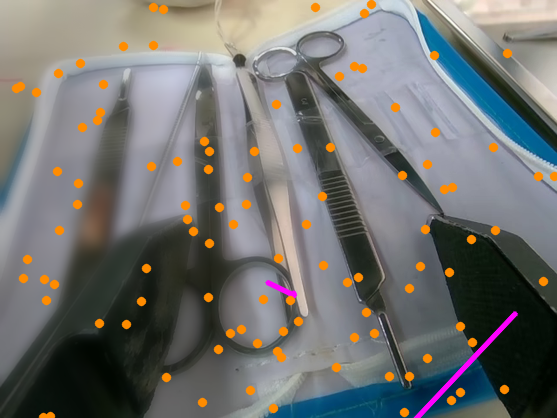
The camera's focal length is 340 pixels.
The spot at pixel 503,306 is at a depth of 6.6 centimetres.
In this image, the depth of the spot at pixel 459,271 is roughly 8.5 centimetres.
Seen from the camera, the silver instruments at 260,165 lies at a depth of 11.7 centimetres.
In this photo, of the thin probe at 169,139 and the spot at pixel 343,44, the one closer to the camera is the thin probe at 169,139.
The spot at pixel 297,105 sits 13.5 centimetres from the camera.
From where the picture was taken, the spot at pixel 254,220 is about 10.6 centimetres away.
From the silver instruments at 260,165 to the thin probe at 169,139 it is 3.8 centimetres.
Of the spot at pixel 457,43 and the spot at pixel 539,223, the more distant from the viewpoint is the spot at pixel 457,43.
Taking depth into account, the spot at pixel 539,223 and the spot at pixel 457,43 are 10.5 centimetres apart.
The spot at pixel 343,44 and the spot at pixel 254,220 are 10.1 centimetres apart.
